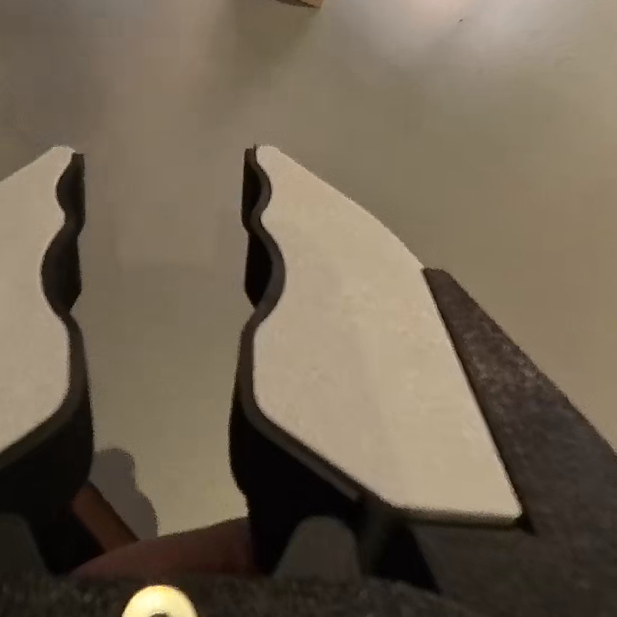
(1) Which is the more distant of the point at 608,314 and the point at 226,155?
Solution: point at 608,314
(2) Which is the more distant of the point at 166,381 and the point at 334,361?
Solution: point at 166,381
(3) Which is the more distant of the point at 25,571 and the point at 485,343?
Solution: point at 485,343
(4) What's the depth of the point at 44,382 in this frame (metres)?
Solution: 0.072
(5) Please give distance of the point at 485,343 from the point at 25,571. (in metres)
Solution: 0.061
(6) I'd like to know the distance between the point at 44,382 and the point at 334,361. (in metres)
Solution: 0.036
